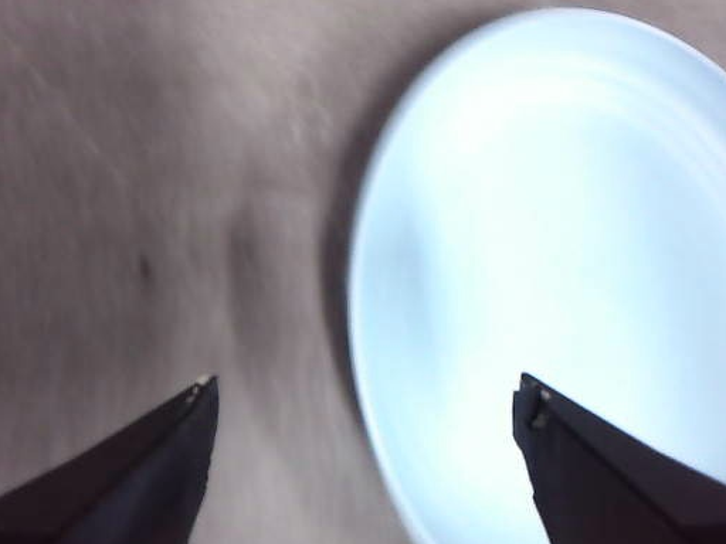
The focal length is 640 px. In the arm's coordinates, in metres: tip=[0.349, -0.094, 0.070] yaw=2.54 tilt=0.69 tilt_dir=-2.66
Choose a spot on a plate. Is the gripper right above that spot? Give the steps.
Plate: at (583, 293)
Where the gripper would land: (295, 405)
Error right in the image ~ 0.100 m
Error up in the image ~ 0.038 m
Image right, in the arm's axes = (cos(yaw), sin(yaw)) = (cos(2.54), sin(2.54)) = (-0.824, 0.566)
Image up, in the arm's axes = (-sin(yaw), cos(yaw)) = (-0.566, -0.824)
Move = error right * image right + error up * image up = 0.100 * (-0.824, 0.566) + 0.038 * (-0.566, -0.824) = (-0.104, 0.025) m
Goal = tip + move = (0.349, -0.094) + (-0.104, 0.025) = (0.245, -0.069) m
Length of the move = sqrt((-0.104)**2 + 0.025**2) = 0.107 m
Lined up (within 0.02 m)? 0.107 >= 0.02, so no
